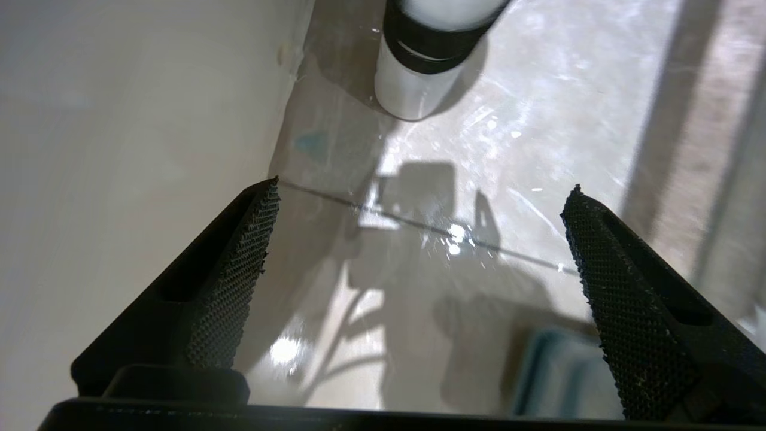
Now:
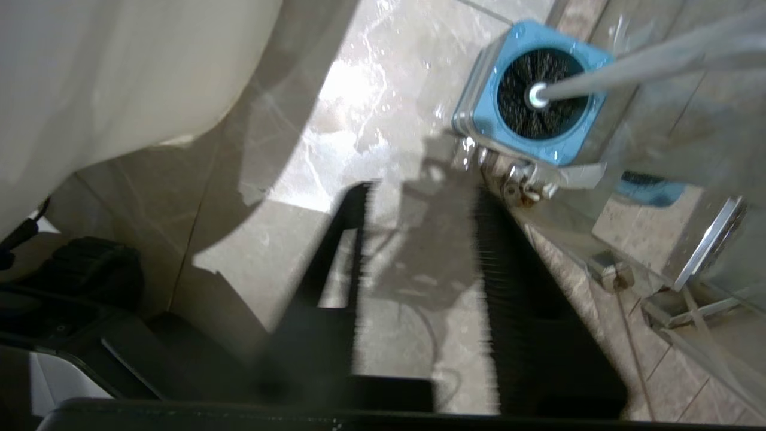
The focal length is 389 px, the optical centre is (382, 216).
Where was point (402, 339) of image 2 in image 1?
out of view
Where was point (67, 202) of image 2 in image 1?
out of view
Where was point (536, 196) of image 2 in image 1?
out of view
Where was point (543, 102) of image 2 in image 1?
out of view
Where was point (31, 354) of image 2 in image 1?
out of view
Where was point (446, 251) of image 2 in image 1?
out of view
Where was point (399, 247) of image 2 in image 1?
out of view
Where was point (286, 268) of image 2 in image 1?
out of view
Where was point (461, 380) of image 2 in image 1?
out of view
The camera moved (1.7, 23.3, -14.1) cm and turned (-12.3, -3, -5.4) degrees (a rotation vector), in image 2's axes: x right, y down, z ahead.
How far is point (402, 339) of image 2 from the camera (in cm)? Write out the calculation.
In image 1: out of view, so can't triangulate
Depth by eye ≈ 57.4 cm
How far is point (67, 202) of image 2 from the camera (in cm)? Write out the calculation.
In image 1: out of view, so can't triangulate
Depth by eye ≈ 53.3 cm
